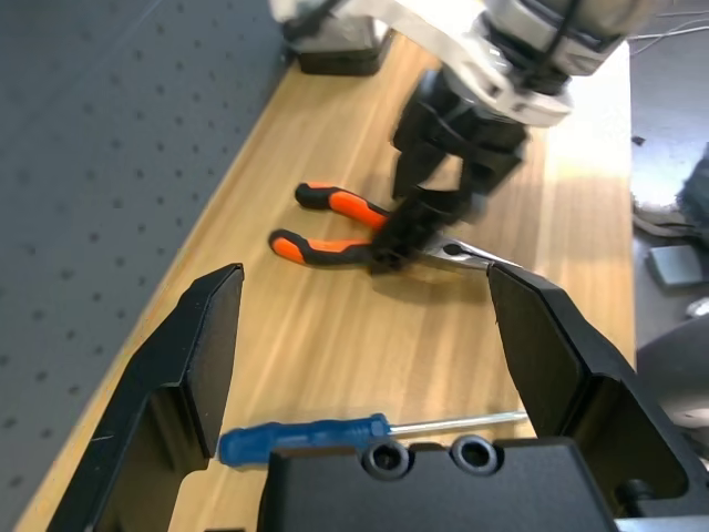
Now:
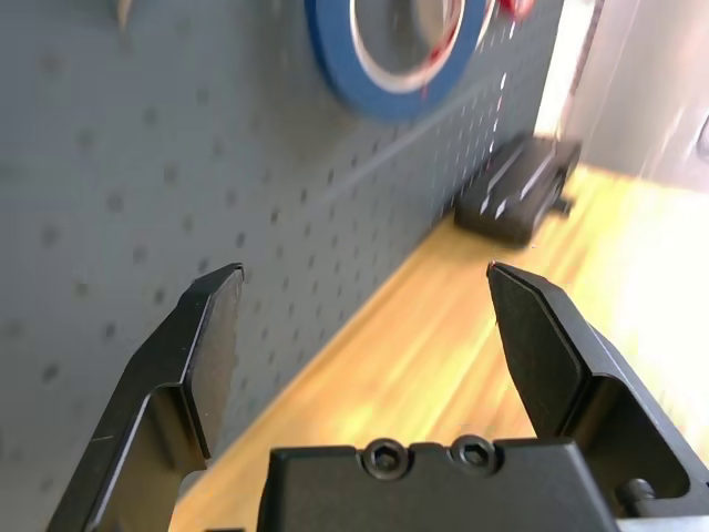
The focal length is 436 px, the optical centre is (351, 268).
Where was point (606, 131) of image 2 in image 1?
out of view
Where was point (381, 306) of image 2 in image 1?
[239, 177]
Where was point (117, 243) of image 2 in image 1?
out of view
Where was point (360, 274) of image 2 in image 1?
[198, 148]
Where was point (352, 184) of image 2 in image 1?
[129, 41]
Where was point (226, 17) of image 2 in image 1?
out of view
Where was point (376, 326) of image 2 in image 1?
[237, 198]
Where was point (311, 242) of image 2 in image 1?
[103, 121]
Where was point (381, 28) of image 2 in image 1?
out of view
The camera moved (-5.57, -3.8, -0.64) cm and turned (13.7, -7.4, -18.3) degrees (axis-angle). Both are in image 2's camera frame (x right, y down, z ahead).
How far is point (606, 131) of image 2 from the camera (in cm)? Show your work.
Same point in image 1: out of view, so can't triangulate
Estimated depth ~ 99.8 cm
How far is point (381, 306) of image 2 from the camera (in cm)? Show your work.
Same point in image 1: (239, 177)
Lens distortion: small
With the camera's turn undone = (239, 177) rotated by (-13.7, 7.4, 18.3) degrees = (315, 262)
Parallax in x = 315 - 381 = -66 px
Pixels from centre = 315 - 351 = -36 px
Depth = (focal length * move right - pixels from centre * move ahead) / parallax = (436 * (-5.57) - (-36) * (-0.64)) / (-66) = (-2428.52 - 23.04) / (-66) = -2451.56 / (-66) = 37.1 cm
